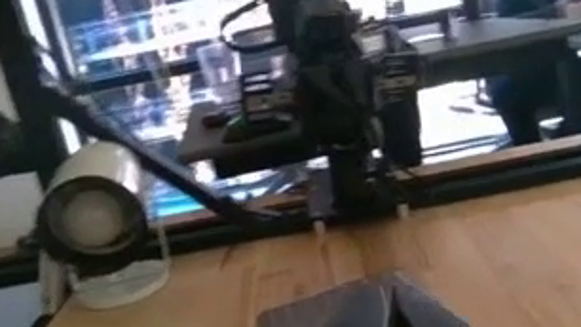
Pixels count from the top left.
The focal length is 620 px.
- closer to camera (pixel (x=454, y=40) vs pixel (x=414, y=84)): Pixel (x=414, y=84)
- pixel (x=133, y=27) depth from viewpoint: 357 centimeters
- distance camera to pixel (x=78, y=175): 63 centimeters
- range offset pixel (x=306, y=2) behind pixel (x=371, y=303): 53 centimeters
- distance between pixel (x=371, y=303) and pixel (x=414, y=84): 57 centimeters
- depth reading for pixel (x=576, y=251): 58 centimeters
